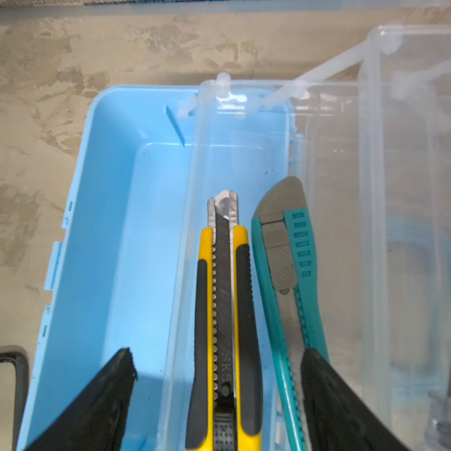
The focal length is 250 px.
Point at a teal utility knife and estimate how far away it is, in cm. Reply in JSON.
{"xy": [289, 273], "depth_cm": 13.7}
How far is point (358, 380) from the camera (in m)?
0.199
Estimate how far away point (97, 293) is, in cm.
21.9
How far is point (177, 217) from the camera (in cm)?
24.7
